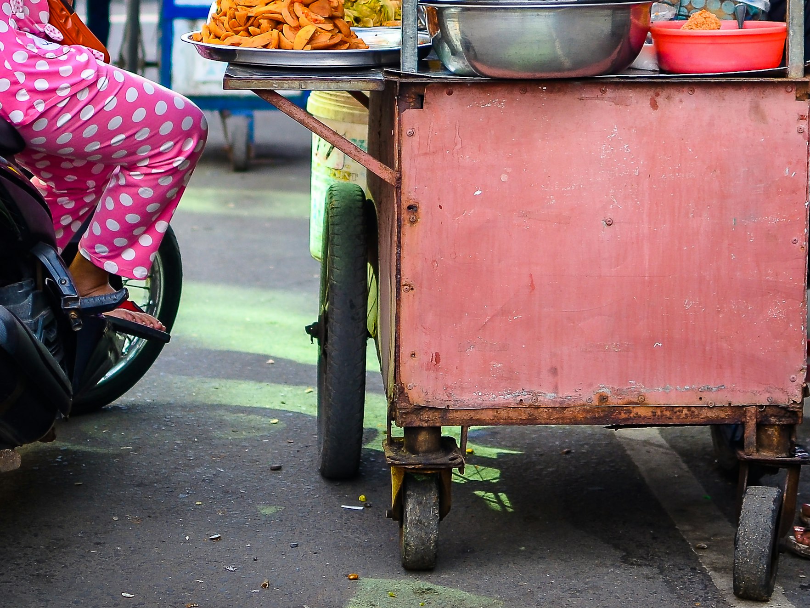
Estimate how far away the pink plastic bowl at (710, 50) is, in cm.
324.0
